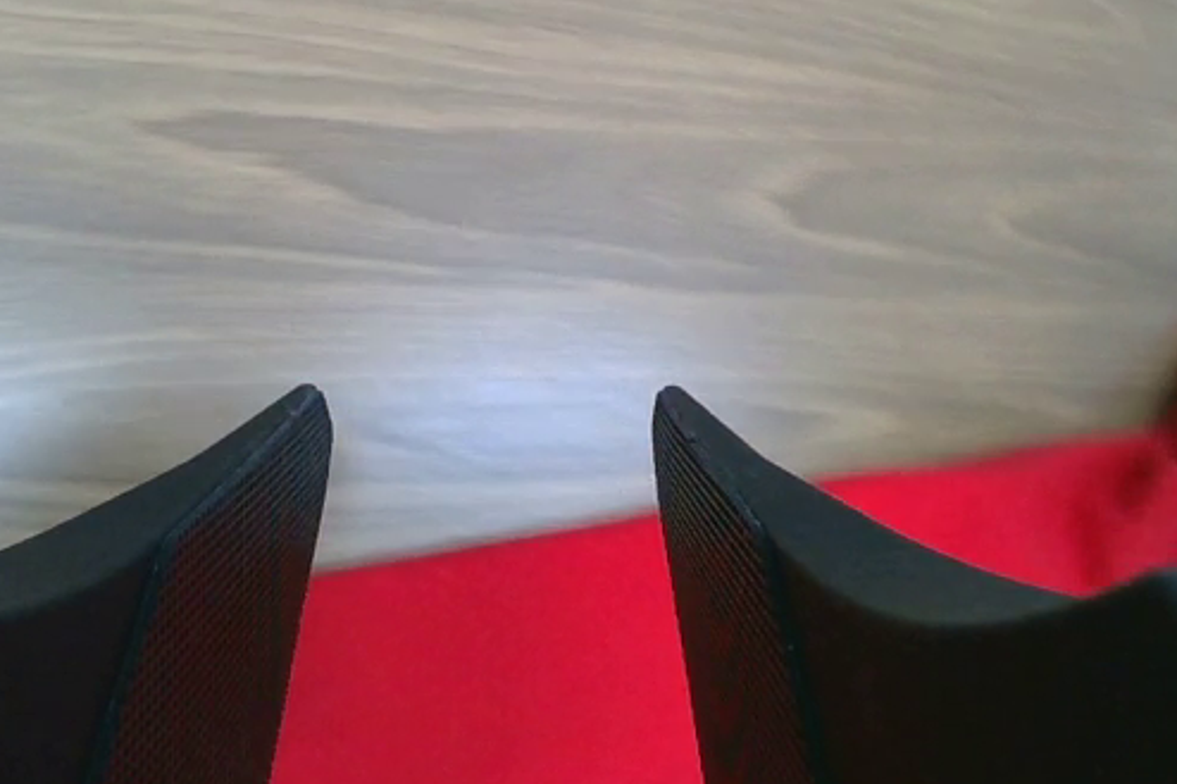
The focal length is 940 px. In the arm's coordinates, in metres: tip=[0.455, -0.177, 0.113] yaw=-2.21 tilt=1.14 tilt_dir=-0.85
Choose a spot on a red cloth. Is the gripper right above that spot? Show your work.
Red cloth: at (489, 699)
Where the gripper would land: (344, 443)
Error right in the image ≈ 0.039 m
Error up in the image ≈ -0.063 m
Image right, in the arm's axes = (cos(yaw), sin(yaw)) = (cos(-2.21), sin(-2.21)) = (-0.597, -0.803)
Image up, in the arm's axes = (-sin(yaw), cos(yaw)) = (0.803, -0.597)
Move = error right * image right + error up * image up = 0.039 * (-0.597, -0.803) + (-0.063) * (0.803, -0.597) = (-0.074, 0.006) m
New position = tip + move = (0.455, -0.177) + (-0.074, 0.006) = (0.381, -0.171) m
Length of the move = sqrt((-0.074)^2 + 0.006^2) = 0.074 m
Lined up (within 0.02 m)? 0.074 >= 0.02, so no
